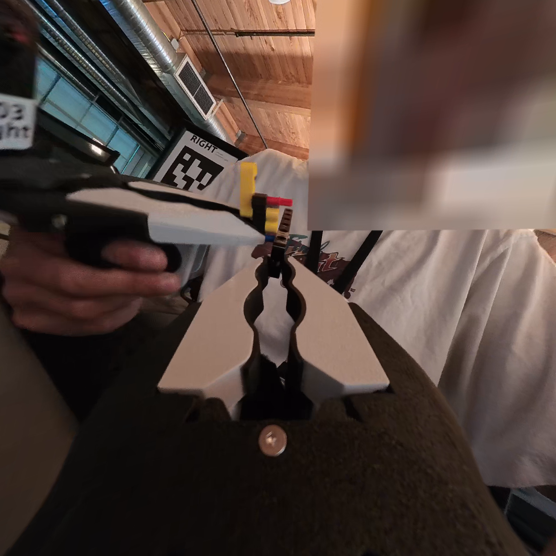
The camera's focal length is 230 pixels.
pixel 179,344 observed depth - 3 inches
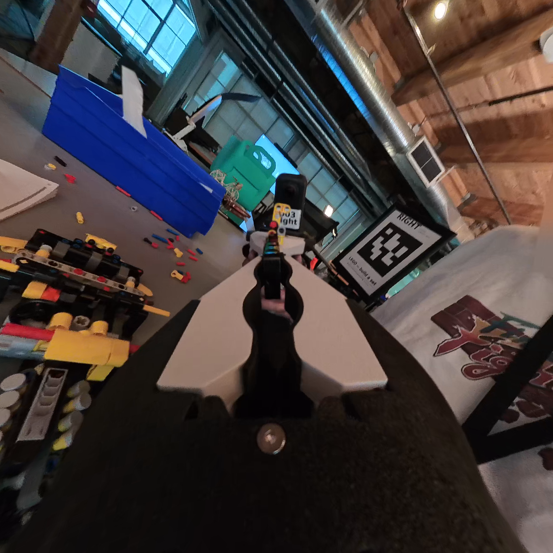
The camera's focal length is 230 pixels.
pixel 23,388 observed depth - 4 inches
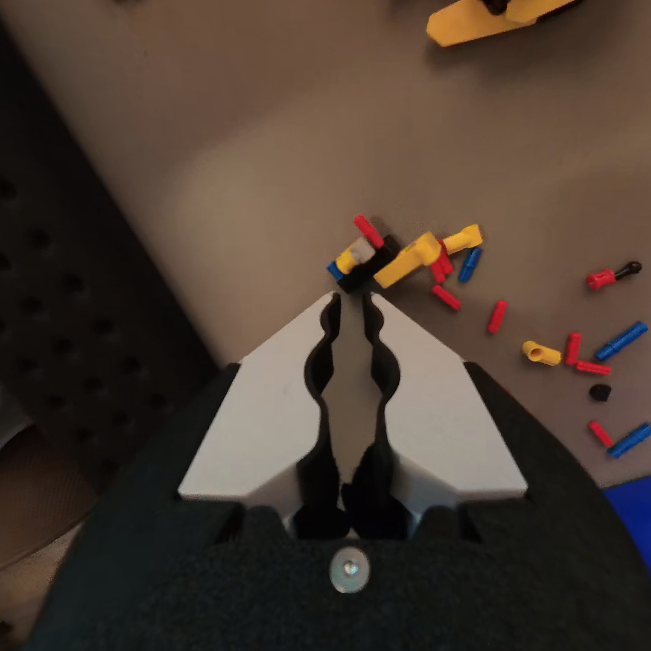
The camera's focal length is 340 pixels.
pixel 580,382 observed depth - 6 inches
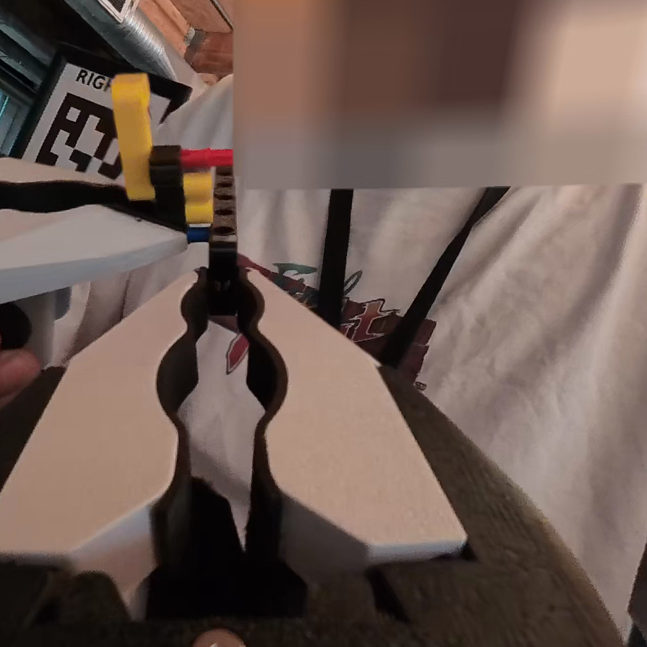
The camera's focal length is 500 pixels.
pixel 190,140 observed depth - 15 inches
